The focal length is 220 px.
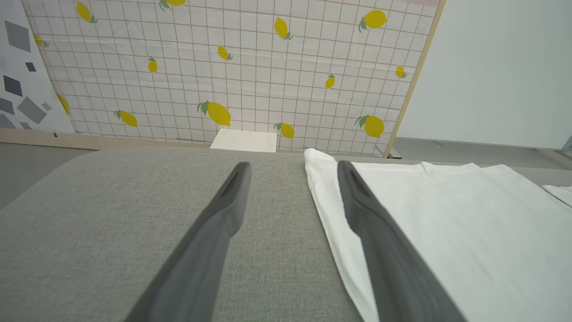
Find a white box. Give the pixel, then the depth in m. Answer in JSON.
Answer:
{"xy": [245, 140], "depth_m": 0.798}

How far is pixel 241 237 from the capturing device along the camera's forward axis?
0.675 ft

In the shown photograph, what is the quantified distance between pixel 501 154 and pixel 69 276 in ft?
5.62

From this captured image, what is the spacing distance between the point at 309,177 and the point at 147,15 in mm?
717

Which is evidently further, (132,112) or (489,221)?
(132,112)

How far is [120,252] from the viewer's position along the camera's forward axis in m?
0.18

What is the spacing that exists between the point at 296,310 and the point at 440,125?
3.877ft

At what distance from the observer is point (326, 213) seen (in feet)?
0.77

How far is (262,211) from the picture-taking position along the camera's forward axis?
237 millimetres

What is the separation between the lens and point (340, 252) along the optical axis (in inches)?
7.63

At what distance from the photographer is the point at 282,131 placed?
860mm

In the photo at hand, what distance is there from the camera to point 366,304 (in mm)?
160

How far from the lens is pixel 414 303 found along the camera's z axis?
53mm

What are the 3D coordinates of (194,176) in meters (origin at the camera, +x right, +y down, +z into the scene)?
(-0.116, 0.031, 0.282)

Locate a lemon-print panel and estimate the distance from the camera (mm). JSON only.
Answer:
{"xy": [223, 66], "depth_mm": 725}

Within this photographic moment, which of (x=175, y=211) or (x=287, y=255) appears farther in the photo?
(x=175, y=211)

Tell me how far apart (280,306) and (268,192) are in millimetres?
125

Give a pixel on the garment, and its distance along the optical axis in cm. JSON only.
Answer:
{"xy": [447, 232], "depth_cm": 22.5}

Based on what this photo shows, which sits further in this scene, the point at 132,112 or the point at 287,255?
the point at 132,112

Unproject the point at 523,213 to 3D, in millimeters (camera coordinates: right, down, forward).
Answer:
(304, 77, 261)
